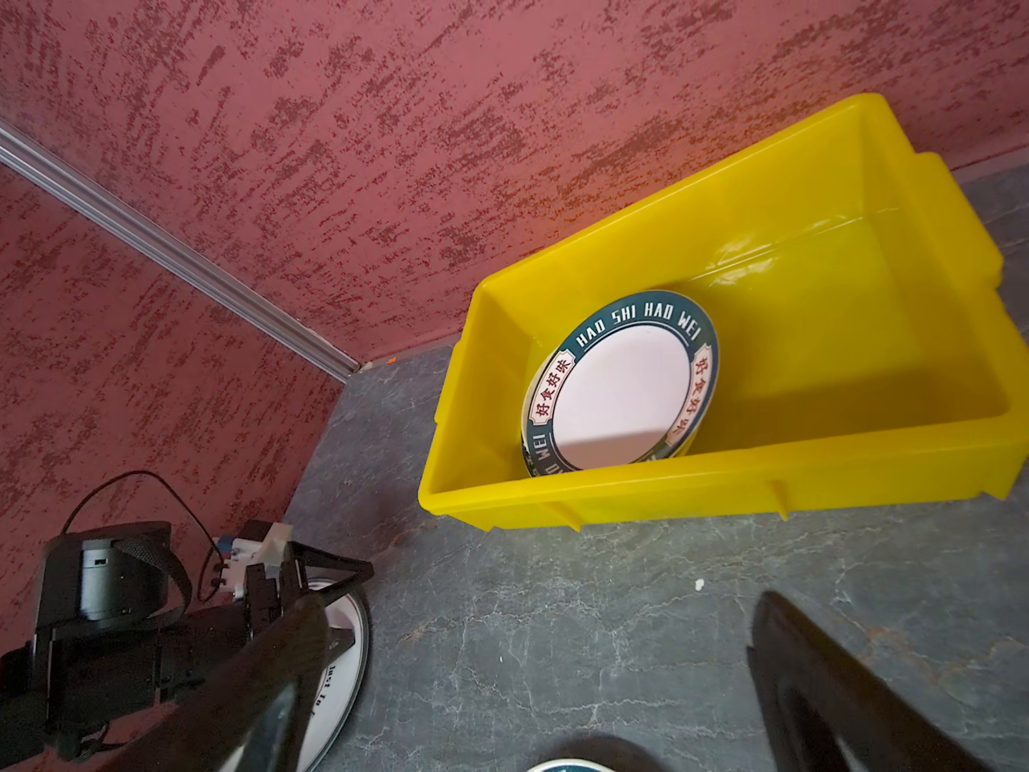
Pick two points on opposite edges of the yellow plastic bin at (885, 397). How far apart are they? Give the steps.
True size ~ 37.4 cm
Opposite edges: (463, 333), (996, 291)
Size in the image = sqrt((996 - 463)**2 + (333 - 291)**2) = 535 px
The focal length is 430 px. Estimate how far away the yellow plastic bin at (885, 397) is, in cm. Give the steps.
Distance from the camera = focal length * true size / size in the image = 430 * 37.4 / 535 = 30.1 cm
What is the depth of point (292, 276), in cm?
67.1
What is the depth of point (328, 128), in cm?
43.4
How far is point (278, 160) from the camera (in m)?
0.485
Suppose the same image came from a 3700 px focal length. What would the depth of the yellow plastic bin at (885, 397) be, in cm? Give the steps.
Distance from the camera = focal length * true size / size in the image = 3700 * 37.4 / 535 = 258.7 cm
